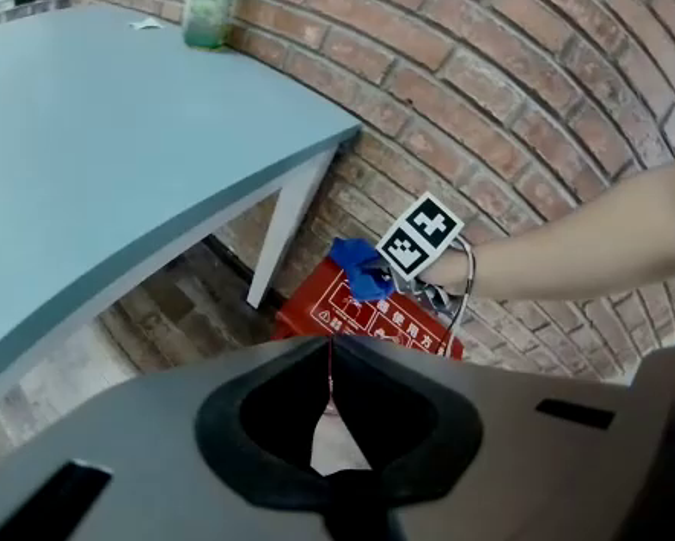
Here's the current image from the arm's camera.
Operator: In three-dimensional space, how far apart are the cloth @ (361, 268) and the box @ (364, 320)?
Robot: Roughly 9.3 centimetres.
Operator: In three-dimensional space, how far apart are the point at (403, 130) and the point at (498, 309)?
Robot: Roughly 41.8 centimetres.
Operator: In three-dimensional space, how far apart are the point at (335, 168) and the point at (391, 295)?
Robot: Roughly 27.5 centimetres.
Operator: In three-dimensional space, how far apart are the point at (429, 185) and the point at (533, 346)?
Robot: Roughly 48.0 centimetres.
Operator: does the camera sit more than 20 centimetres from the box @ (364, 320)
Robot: Yes.
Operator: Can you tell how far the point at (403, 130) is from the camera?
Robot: Roughly 31.1 centimetres.
